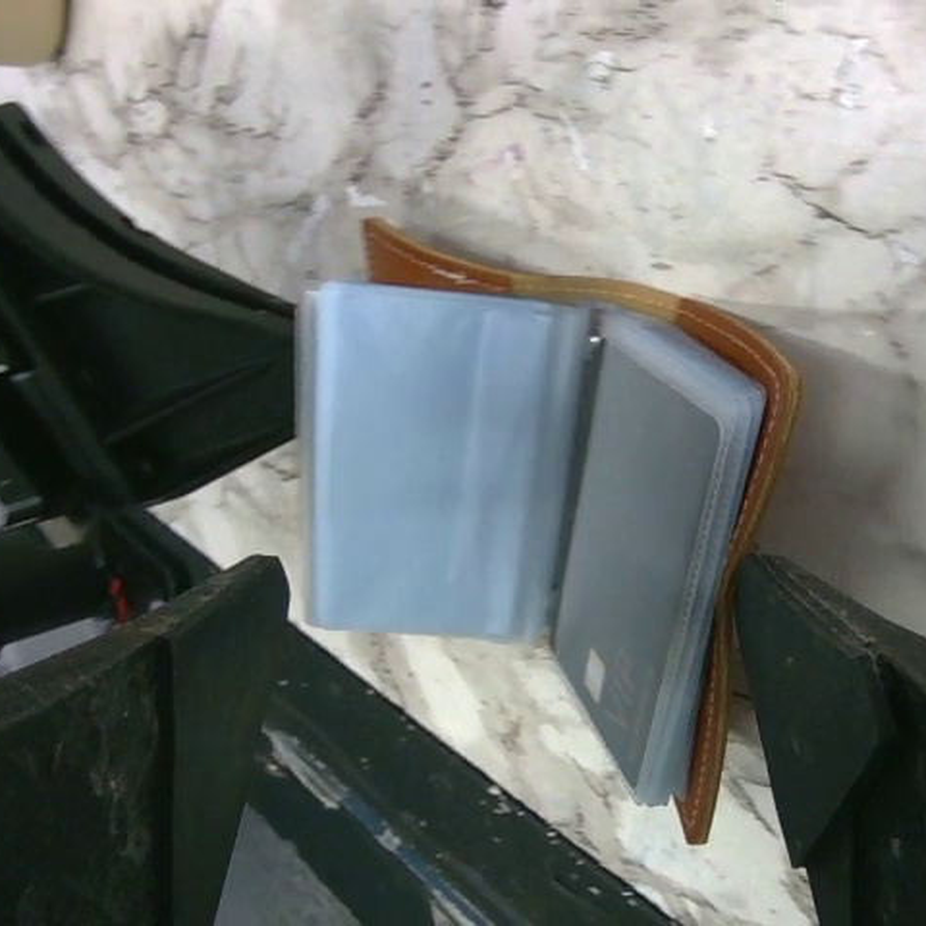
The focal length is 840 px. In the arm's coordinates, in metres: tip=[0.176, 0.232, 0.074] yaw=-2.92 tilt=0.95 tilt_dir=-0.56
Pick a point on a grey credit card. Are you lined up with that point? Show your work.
Grey credit card: pixel (678, 406)
Spot straight below the gripper: (631, 526)
Gap right in the image ≈ 0.011 m
Gap up in the image ≈ 0.027 m
Image right, in the arm's axes = (cos(yaw), sin(yaw)) = (cos(-2.92), sin(-2.92)) = (-0.976, -0.220)
Image up, in the arm's axes = (-sin(yaw), cos(yaw)) = (0.220, -0.976)
Move = gap right * image right + gap up * image up = 0.011 * (-0.976, -0.220) + 0.027 * (0.220, -0.976) = (-0.005, -0.029) m
New position = tip + move = (0.176, 0.232) + (-0.005, -0.029) = (0.171, 0.203) m
Distance to move = sqrt((-0.005)^2 + (-0.029)^2) = 0.029 m
Lined up (within 0.02 m)? 0.029 >= 0.02, so no
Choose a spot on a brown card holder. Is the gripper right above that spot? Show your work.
Brown card holder: pixel (404, 261)
Spot straight below the gripper: (631, 526)
Gap right in the image ≈ -0.086 m
Gap up in the image ≈ 0.052 m
Image right, in the arm's axes = (cos(yaw), sin(yaw)) = (cos(-2.92), sin(-2.92)) = (-0.976, -0.220)
Image up, in the arm's axes = (-sin(yaw), cos(yaw)) = (0.220, -0.976)
Move = gap right * image right + gap up * image up = -0.086 * (-0.976, -0.220) + 0.052 * (0.220, -0.976) = (0.095, -0.032) m
New position = tip + move = (0.176, 0.232) + (0.095, -0.032) = (0.271, 0.200) m
Distance to move = sqrt(0.095^2 + (-0.032)^2) = 0.100 m
Lined up (within 0.02 m)? 0.100 >= 0.02, so no
